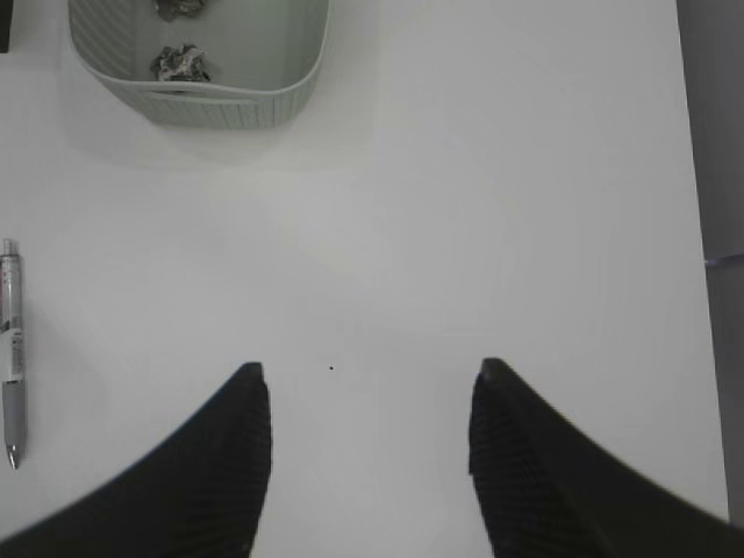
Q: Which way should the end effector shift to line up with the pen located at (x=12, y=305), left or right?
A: left
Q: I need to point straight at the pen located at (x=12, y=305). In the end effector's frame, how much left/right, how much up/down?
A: left by 0.233 m; down by 0.114 m
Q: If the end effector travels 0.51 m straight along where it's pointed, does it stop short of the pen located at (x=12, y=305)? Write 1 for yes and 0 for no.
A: 0
